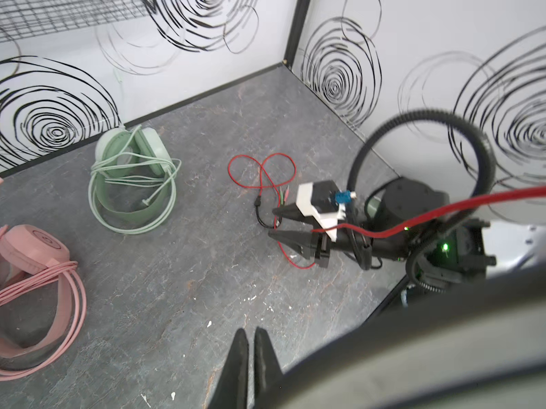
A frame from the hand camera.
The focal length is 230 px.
Any idea how far point 371,228 is from point 238,188? Measure in centimetres. A rough figure will do.
About 34 centimeters, straight-line.
From where this photo was taken, how far away is point 118,247? Measure in centimetres. A rough figure will do.
46 centimeters or so.
Please report the distance between the lens and point 169,357. Measure in centimetres. A rough figure will do.
I'd estimate 40 centimeters.
How far is point 107,365 from me, looking through this camera? Measure in centimetres. A rough figure will do.
I'd say 37 centimeters.
